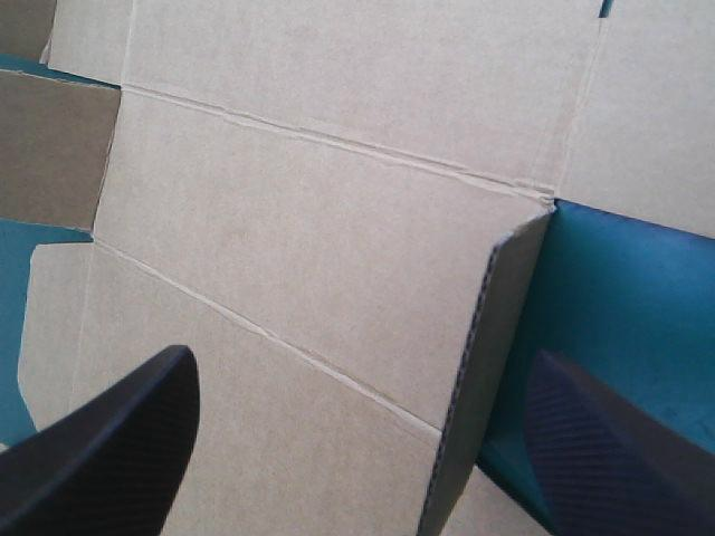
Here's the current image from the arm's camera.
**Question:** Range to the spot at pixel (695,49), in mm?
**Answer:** The camera sees the spot at pixel (695,49) at a depth of 167 mm.

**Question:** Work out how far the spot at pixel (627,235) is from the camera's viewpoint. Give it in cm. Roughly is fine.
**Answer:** The spot at pixel (627,235) lies at roughly 18 cm from the camera.

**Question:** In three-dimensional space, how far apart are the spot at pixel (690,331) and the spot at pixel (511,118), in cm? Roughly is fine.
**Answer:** The distance of the spot at pixel (690,331) from the spot at pixel (511,118) is about 9 cm.

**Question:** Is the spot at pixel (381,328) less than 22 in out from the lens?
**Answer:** Yep

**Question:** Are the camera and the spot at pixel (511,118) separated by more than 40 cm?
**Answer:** Nope

